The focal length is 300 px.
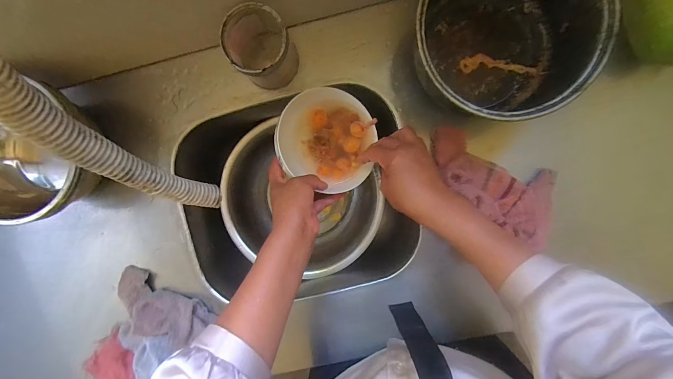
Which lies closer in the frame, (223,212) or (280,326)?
(280,326)

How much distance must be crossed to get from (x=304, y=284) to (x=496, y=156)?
375 mm

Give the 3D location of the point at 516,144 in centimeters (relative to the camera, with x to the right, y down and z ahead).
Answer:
(26.9, -6.8, 45.1)

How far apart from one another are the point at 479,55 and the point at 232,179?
0.45 metres

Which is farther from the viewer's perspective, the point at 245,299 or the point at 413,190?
the point at 413,190

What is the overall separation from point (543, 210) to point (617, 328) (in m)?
0.22

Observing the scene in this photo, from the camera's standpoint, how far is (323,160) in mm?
483

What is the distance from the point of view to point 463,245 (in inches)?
12.55

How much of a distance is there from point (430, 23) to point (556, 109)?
207 mm

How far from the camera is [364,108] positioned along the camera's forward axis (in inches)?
18.23

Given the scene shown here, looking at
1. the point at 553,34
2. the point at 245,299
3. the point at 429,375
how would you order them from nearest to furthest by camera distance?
the point at 429,375 → the point at 245,299 → the point at 553,34

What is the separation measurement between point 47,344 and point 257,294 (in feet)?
4.60

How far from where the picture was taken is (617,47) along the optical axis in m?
0.45

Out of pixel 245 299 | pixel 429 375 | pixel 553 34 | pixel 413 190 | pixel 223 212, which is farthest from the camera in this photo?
pixel 223 212

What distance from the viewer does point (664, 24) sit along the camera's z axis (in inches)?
14.38

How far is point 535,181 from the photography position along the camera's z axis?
431 millimetres

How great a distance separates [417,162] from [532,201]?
0.668 feet

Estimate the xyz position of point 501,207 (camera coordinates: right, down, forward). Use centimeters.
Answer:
(23.9, 2.6, 43.8)

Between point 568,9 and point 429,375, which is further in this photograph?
point 568,9

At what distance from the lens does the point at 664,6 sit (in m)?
0.36

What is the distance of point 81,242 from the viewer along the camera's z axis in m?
0.50

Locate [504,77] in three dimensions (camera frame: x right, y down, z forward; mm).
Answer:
(240, -160, 432)

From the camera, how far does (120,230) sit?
1.610 ft
